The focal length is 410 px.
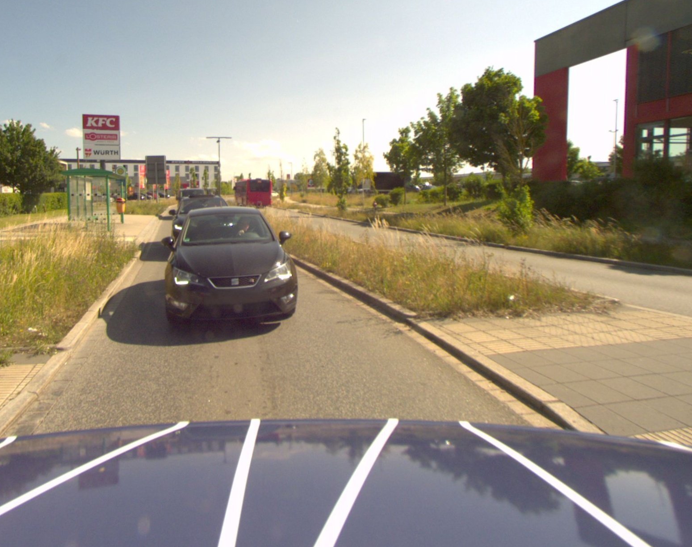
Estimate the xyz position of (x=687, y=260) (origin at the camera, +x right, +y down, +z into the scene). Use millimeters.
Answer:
(7093, -416, 10723)

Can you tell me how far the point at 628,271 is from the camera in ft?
35.8

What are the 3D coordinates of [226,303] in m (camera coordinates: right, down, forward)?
(-1.34, 0.33, 4.37)

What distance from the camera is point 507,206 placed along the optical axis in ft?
50.1

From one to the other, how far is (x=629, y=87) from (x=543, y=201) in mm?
11442

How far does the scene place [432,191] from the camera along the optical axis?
3576cm

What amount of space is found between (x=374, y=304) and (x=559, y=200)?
16.6 metres

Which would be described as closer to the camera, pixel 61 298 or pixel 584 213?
pixel 61 298

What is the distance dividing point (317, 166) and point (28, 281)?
49.5 metres

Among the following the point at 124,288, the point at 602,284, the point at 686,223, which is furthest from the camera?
the point at 686,223

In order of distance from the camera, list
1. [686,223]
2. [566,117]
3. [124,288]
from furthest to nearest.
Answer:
[566,117], [686,223], [124,288]

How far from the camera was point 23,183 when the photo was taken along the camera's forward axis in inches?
887

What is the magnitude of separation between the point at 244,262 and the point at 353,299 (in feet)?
7.05

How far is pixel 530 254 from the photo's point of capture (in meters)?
13.2

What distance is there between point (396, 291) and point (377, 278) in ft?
1.69

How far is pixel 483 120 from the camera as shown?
23.2m

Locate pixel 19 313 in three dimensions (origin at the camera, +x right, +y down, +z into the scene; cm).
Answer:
(-413, 56, 449)

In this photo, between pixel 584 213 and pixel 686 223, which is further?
pixel 584 213

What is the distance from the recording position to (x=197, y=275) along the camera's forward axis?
4.52m

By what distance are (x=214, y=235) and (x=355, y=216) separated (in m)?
18.0

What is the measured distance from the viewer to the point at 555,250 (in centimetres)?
1261

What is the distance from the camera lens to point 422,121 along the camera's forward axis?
96.9ft
